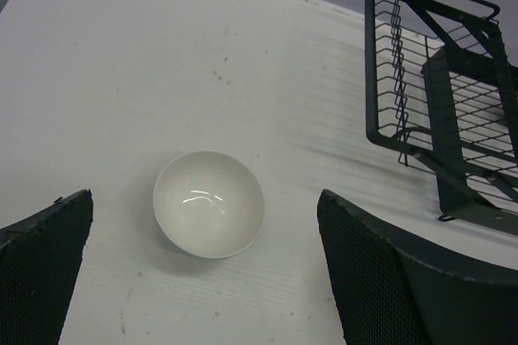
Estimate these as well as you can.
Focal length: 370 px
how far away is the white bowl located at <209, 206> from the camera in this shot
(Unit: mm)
444 mm
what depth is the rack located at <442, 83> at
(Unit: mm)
560 mm
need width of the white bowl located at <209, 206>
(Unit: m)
0.121 m
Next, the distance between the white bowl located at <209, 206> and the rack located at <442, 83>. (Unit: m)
0.407 m
